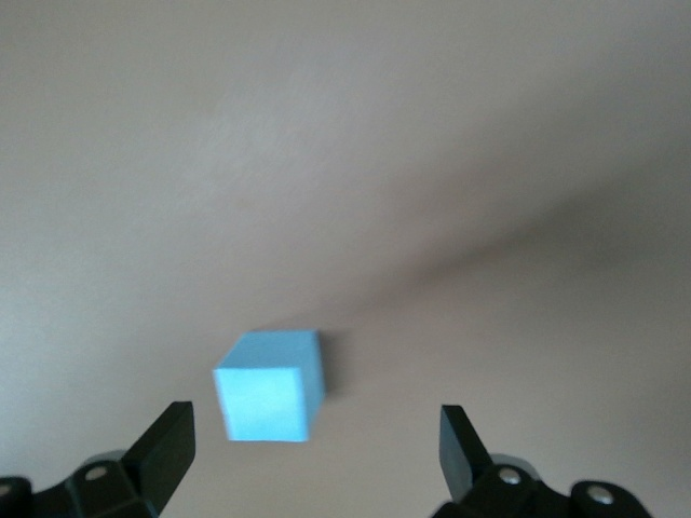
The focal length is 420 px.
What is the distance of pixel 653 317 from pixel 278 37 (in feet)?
1.081

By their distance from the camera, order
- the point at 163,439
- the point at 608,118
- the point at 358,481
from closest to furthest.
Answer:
the point at 163,439 → the point at 608,118 → the point at 358,481

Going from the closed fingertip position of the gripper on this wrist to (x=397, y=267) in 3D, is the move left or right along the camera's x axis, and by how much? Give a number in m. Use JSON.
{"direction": "right", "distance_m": 0.048}

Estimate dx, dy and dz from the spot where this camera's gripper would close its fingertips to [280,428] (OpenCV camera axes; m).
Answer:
(-0.036, 0.056, 0.122)

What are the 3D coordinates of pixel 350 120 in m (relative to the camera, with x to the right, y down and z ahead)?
(0.001, -0.096, 0.287)

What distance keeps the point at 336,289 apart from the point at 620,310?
20.8 cm

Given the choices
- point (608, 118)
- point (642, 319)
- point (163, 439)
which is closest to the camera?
point (163, 439)

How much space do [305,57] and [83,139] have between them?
0.593 feet

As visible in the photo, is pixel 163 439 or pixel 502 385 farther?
pixel 502 385

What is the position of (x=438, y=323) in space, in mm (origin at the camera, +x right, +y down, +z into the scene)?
(70, 48, 321)

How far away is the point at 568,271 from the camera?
297 millimetres

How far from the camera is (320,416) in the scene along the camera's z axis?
0.360 m

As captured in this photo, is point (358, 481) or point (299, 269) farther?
point (358, 481)

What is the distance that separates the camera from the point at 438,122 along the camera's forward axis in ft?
0.918

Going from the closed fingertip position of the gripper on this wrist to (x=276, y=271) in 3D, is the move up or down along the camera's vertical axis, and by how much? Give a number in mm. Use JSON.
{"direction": "up", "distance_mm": 51}

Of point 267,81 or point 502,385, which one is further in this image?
point 502,385

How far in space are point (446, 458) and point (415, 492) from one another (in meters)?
0.274

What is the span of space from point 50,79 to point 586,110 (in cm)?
37.6

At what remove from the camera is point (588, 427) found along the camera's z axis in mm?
331

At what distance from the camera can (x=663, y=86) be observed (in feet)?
0.842

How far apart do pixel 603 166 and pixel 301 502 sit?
0.378 metres

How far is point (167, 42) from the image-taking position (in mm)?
287

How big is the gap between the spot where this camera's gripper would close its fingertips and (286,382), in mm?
120

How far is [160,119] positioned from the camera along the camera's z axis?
303 millimetres

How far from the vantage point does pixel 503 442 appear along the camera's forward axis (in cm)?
34.5

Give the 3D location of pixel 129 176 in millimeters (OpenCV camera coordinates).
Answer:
(-168, -65, 318)

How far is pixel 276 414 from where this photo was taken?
0.285m
